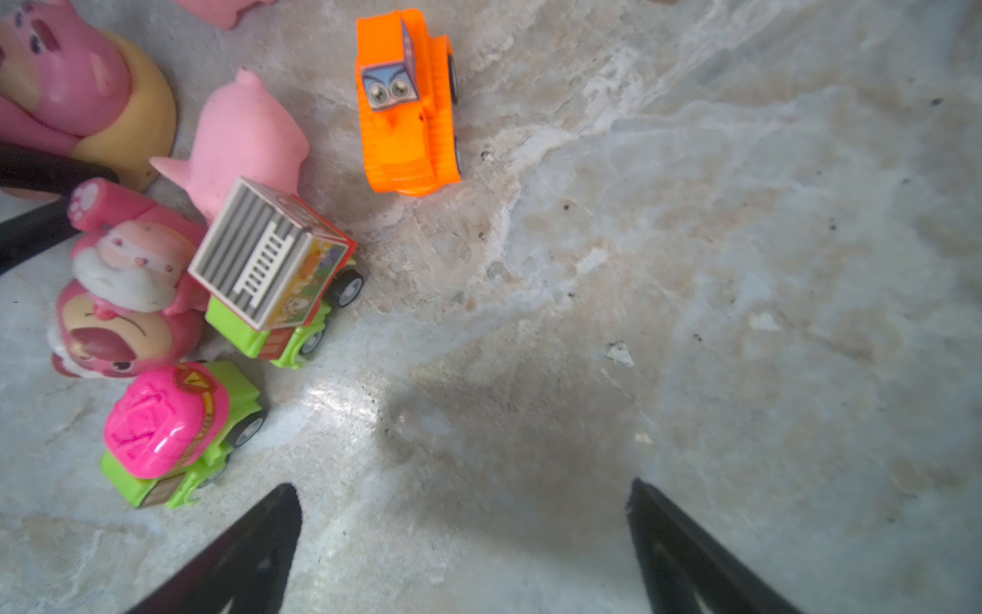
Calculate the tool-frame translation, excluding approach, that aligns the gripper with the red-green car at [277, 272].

left: 0.047 m, then up: 0.055 m

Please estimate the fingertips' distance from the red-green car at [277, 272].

0.076 m

